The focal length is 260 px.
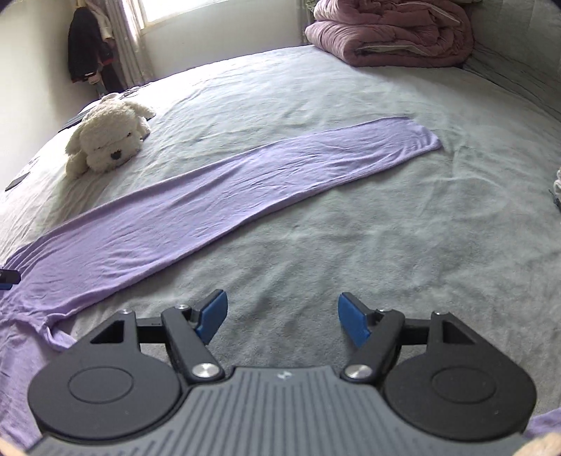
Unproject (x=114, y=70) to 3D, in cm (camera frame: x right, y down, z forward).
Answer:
(-157.9, -153.2, 171.9)

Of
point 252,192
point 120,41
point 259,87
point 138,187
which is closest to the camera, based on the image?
point 252,192

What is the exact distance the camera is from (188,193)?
0.925 ft

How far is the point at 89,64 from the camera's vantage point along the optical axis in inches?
55.81

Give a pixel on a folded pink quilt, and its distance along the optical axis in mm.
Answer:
(389, 32), 565 mm

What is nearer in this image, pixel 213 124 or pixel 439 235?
pixel 439 235

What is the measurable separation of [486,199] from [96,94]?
290.9 centimetres

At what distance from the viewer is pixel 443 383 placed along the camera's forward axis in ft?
0.150

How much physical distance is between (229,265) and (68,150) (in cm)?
44.1

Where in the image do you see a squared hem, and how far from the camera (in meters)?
(416, 136), 0.300 meters

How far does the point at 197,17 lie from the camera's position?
1615 mm

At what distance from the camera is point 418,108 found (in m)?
0.368

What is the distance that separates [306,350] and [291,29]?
7.836 ft

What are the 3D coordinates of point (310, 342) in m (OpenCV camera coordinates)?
(0.018, 0.067, 0.151)

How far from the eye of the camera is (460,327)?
0.071m

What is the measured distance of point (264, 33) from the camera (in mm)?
1754

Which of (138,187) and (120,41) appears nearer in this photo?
(138,187)

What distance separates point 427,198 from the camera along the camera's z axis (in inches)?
8.82

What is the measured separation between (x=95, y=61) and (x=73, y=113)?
0.505m
